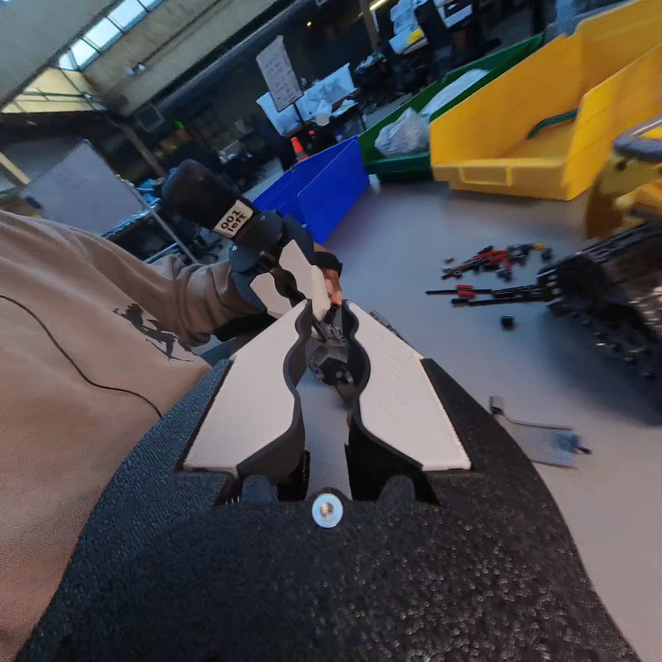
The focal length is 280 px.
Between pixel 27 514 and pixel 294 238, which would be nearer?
pixel 27 514

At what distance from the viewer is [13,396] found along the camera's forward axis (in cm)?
18.8

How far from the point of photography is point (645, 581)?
119 millimetres

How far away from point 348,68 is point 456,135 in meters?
2.664

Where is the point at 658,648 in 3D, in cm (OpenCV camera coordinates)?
(12.6, 12.2, 10.7)

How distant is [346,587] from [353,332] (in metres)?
0.078

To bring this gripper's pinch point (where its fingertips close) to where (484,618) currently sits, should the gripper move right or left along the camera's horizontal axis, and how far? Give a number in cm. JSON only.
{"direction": "right", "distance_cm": 2.2}

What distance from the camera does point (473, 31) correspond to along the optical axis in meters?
2.744

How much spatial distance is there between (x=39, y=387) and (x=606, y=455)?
36.7 cm

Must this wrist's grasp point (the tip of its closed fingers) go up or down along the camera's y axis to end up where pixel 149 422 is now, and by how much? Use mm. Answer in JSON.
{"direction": "down", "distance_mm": 96}

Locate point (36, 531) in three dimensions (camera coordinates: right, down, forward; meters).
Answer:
(-0.175, 0.119, 0.165)

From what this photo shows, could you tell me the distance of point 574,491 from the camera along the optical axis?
0.147 metres

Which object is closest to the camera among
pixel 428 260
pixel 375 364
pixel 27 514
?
pixel 375 364

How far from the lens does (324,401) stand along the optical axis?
270 mm

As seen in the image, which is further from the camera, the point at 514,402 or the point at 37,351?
the point at 37,351

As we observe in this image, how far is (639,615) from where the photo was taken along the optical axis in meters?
0.114

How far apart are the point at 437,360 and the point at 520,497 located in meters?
0.195

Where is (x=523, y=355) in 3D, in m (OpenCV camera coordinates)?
(0.146, 0.019, 0.211)

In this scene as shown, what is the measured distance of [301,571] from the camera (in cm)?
4.4

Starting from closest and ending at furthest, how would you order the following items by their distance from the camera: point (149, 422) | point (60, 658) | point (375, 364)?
point (60, 658) → point (375, 364) → point (149, 422)

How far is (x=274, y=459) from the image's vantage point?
0.222ft

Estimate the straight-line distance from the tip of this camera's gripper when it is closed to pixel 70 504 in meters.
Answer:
0.215

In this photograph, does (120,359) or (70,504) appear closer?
(70,504)

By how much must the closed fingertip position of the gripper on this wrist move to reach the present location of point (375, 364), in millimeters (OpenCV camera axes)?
(15, 26, -60)

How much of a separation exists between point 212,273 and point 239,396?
1.218ft

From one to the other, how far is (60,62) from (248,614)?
7943mm

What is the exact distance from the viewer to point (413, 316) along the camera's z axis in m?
0.294
